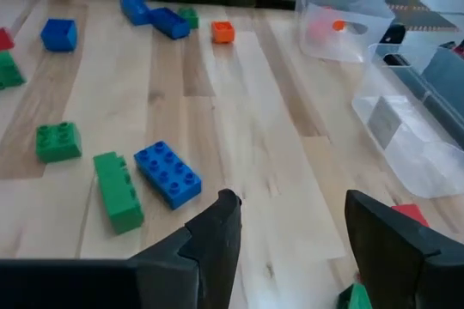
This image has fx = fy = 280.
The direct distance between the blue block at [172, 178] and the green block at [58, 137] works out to 4.7 inches.
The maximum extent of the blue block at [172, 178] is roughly 2.6 inches.
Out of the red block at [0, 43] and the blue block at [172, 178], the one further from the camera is the red block.
